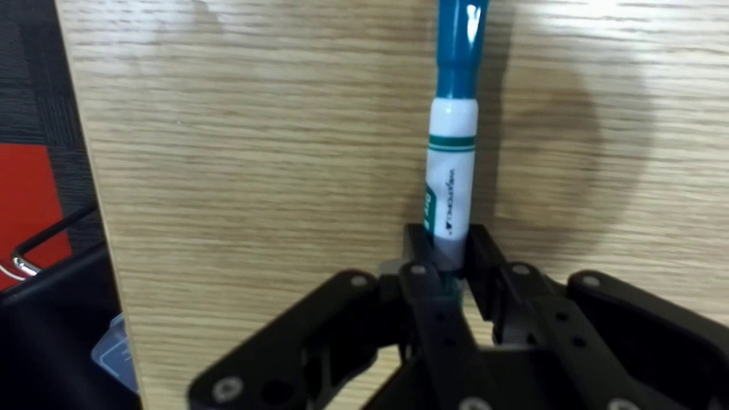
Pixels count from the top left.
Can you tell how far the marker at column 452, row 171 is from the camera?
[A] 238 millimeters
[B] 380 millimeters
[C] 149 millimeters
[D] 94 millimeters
[C]
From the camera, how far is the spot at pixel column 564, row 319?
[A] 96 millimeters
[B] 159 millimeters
[A]
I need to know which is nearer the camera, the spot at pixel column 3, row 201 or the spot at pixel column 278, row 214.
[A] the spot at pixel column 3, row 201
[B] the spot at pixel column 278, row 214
[B]
